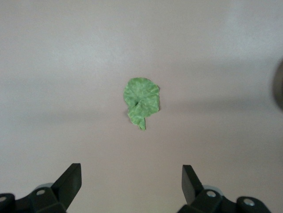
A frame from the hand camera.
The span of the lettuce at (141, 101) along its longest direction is 145 millimetres.
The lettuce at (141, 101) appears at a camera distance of 469 millimetres.
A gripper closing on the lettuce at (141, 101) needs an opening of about 92 millimetres.
